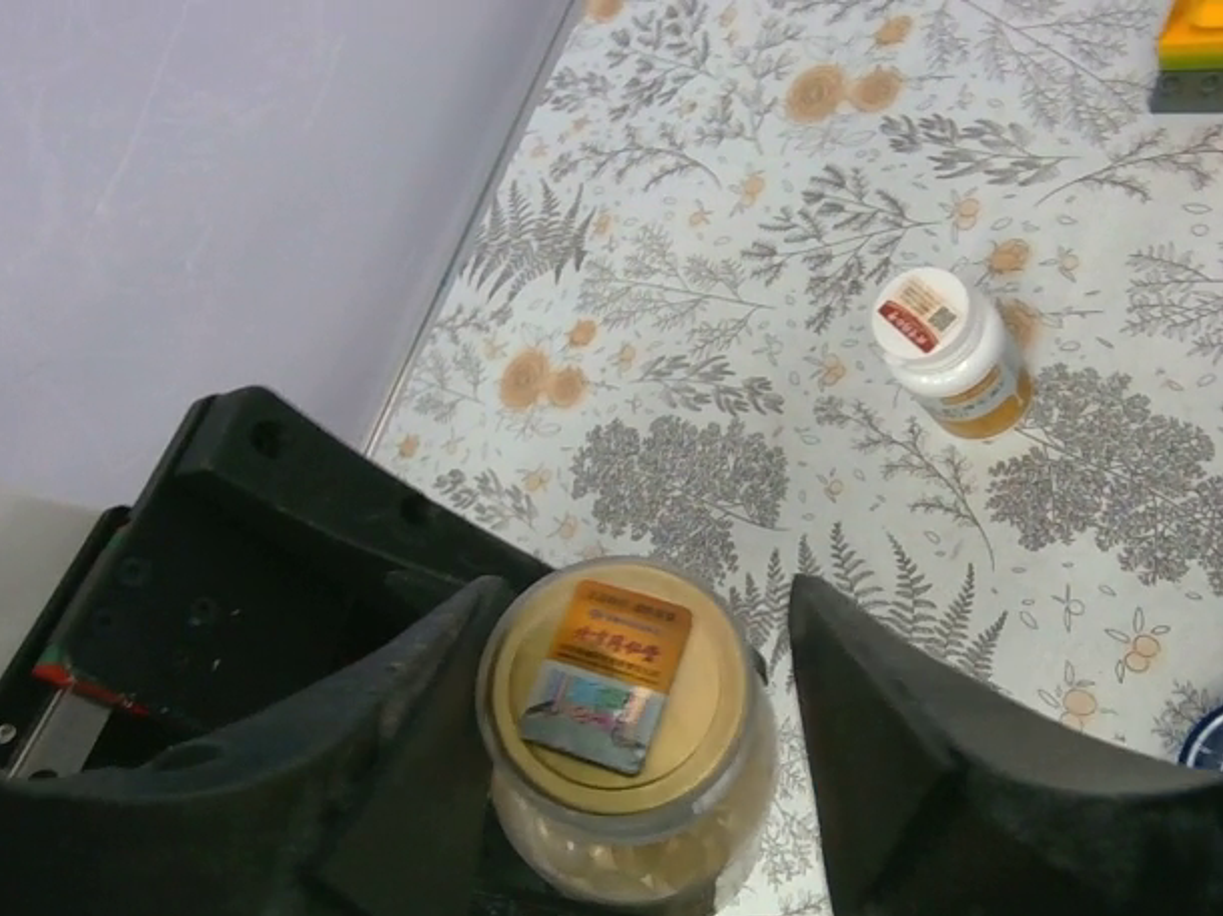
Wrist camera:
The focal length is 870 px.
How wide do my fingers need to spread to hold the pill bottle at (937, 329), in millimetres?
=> It measures about 47 millimetres.
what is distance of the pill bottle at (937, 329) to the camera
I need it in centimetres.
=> Its depth is about 33.9 centimetres.
